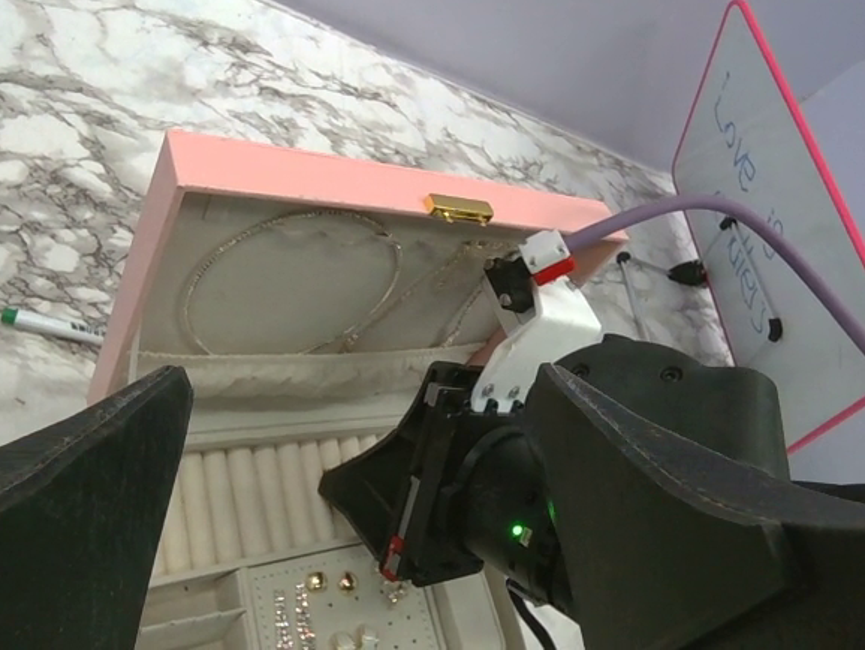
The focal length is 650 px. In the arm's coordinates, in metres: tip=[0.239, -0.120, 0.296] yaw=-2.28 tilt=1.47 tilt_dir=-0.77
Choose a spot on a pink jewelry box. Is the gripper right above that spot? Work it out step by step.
Pink jewelry box: at (304, 274)
Where the gripper would land: (110, 580)
Offset right in the picture ≈ 0.026 m
Offset up in the picture ≈ 0.102 m
Picture right, in the arm's axes = (cos(yaw), sin(yaw)) = (cos(-2.28), sin(-2.28)) = (-0.651, -0.759)
Picture up, in the arm's axes = (-sin(yaw), cos(yaw)) = (0.759, -0.651)
Move = offset right * picture right + offset up * picture up = 0.026 * (-0.651, -0.759) + 0.102 * (0.759, -0.651) = (0.060, -0.086) m
Target = tip + move = (0.239, -0.120) + (0.060, -0.086) = (0.299, -0.206) m
Distance to move = sqrt(0.060^2 + (-0.086)^2) = 0.105 m
Lined up (within 0.02 m)? 0.105 >= 0.02, so no
